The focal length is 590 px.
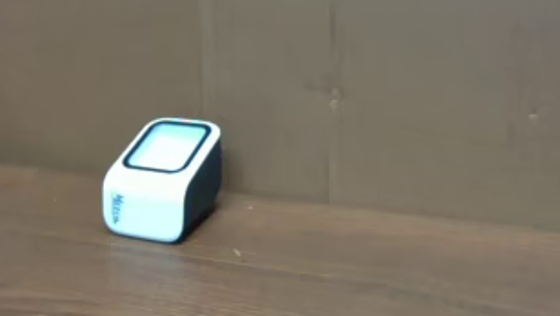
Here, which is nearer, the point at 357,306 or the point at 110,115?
the point at 357,306

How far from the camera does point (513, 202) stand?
23.52 inches

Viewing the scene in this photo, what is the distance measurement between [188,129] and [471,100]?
284mm

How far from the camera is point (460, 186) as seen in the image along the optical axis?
60.9cm

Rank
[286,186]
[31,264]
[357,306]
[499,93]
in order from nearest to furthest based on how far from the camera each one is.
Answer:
1. [357,306]
2. [31,264]
3. [499,93]
4. [286,186]

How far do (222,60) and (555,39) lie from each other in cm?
32.5

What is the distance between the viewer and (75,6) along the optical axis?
2.252 ft

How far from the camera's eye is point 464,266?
0.522 metres

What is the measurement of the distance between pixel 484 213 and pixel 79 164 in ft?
1.630

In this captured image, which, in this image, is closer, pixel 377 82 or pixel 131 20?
pixel 377 82

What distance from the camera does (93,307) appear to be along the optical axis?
0.457 m

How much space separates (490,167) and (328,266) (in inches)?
7.88

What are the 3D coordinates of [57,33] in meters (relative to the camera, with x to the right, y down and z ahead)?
(-0.263, -0.145, 0.707)

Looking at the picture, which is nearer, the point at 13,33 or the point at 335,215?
the point at 335,215

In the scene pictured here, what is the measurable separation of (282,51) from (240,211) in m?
0.173

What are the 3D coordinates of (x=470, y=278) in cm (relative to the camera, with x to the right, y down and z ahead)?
(16.3, 10.4, 50.1)

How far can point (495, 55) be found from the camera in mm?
560

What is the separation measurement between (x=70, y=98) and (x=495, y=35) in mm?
488

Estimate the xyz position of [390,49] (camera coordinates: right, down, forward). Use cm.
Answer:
(10.6, -10.3, 58.9)

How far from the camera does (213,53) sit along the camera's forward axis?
0.649 meters

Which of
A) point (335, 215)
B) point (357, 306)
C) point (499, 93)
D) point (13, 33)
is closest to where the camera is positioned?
point (357, 306)

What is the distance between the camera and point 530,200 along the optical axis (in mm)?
592

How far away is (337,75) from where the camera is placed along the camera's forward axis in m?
0.613
